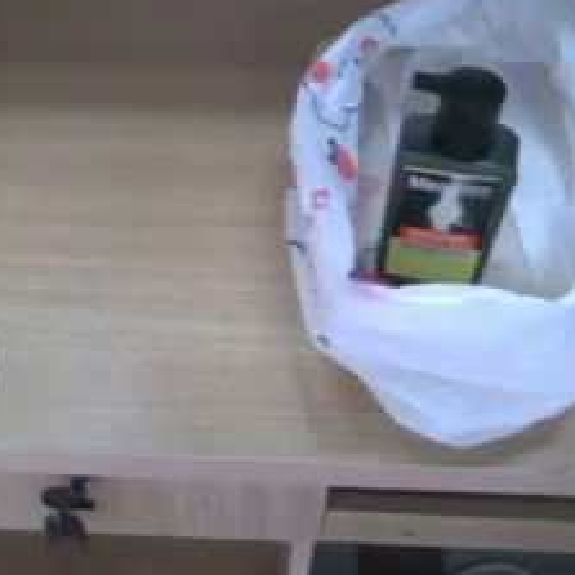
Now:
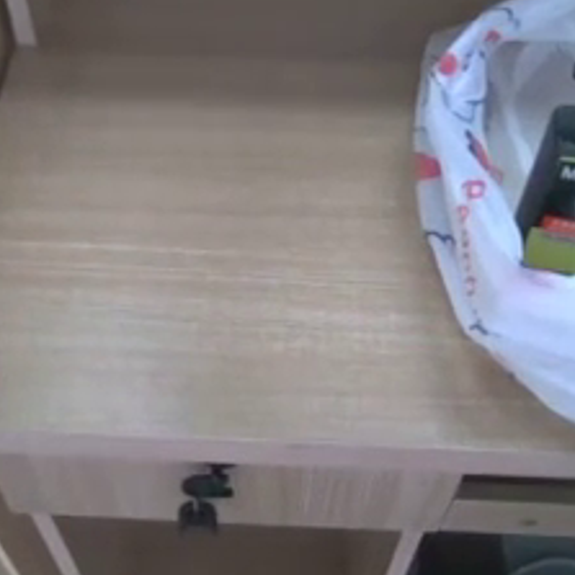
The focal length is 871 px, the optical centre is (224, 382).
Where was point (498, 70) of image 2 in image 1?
[384, 77]
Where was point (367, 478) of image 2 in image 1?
[234, 489]
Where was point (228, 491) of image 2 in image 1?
[89, 503]
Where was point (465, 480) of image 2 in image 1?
[331, 492]
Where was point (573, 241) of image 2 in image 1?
[433, 250]
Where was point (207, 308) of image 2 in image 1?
[69, 319]
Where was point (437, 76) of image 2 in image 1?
[309, 83]
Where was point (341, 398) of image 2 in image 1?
[194, 409]
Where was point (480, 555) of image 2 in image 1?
[411, 562]
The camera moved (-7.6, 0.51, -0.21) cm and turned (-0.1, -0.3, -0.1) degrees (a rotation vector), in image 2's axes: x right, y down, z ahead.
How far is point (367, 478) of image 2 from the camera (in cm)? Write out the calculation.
Match in image 1: (234, 489)
Lens distortion: small
Corrected for the turn = (234, 489) rotated by (0.1, 0.3, 0.1) degrees = (238, 487)
Disparity in x = 238 − 367 = -129 px
Pixels from centre = 238 − 224 = 14 px
Depth = (focal length × move right − pixels from centre × move ahead) ÷ disparity = (871 × (-7.6) − 14 × (-0.21)) ÷ (-129) = (-6619.6 − (-2.94)) ÷ (-129) = -6616.66 ÷ (-129) = 51.3 cm
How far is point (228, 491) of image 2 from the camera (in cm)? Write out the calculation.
Match in image 1: (89, 503)
Lens distortion: small
Corrected for the turn = (89, 503) rotated by (0.1, 0.3, 0.1) degrees = (93, 501)
Disparity in x = 93 − 228 = -135 px
Pixels from centre = 93 − 224 = -131 px
Depth = (focal length × move right − pixels from centre × move ahead) ÷ disparity = (871 × (-7.6) − (-131) × (-0.21)) ÷ (-135) = (-6619.6 − 27.51) ÷ (-135) = -6647.11 ÷ (-135) = 49.2 cm
